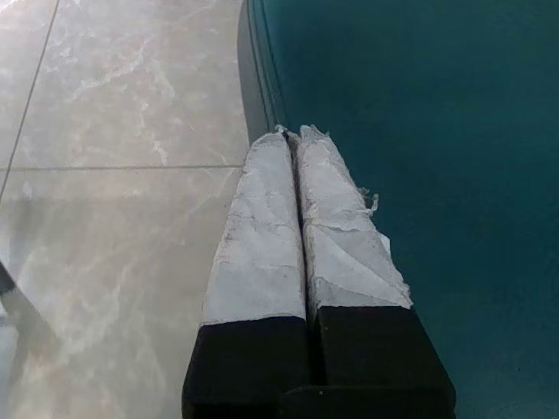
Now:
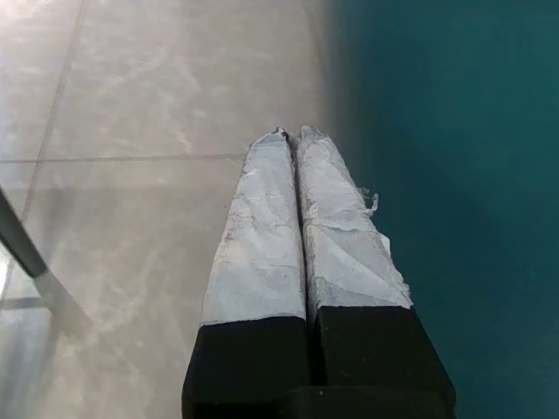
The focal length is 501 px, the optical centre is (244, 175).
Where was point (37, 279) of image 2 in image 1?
[3, 296]
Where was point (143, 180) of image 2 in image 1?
[116, 190]
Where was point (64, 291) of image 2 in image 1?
[32, 309]
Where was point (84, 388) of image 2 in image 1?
[53, 412]
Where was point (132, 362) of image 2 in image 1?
[103, 384]
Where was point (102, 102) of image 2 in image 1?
[75, 107]
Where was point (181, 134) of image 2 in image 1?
[156, 143]
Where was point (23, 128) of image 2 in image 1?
out of view
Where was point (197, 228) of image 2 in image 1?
[172, 242]
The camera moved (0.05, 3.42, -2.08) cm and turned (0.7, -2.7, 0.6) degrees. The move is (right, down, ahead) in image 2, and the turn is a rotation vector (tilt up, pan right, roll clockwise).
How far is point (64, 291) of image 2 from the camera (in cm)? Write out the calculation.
Same point in image 1: (32, 309)
Lens distortion: small
Corrected for the turn = (32, 309) rotated by (-0.7, 2.7, -0.6) degrees = (60, 315)
Parallax in y = 315 - 291 = 24 px
Pixels from centre = 315 - 175 = 140 px
Depth = (focal length * move down - pixels from centre * move ahead) / parallax = (501 * 3.42 - 140 * (-2.08)) / 24 = (1713.42 - (-291.2)) / 24 = 2004.62 / 24 = 83.5 cm
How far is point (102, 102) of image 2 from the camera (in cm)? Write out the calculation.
Same point in image 1: (75, 107)
Lens distortion: small
Corrected for the turn = (75, 107) rotated by (-0.7, 2.7, -0.6) degrees = (100, 116)
Parallax in y = 116 - 102 = 14 px
Pixels from centre = 116 - 175 = -59 px
Depth = (focal length * move down - pixels from centre * move ahead) / parallax = (501 * 3.42 - (-59) * (-2.08)) / 14 = (1713.42 - 122.72) / 14 = 1590.7 / 14 = 113.6 cm
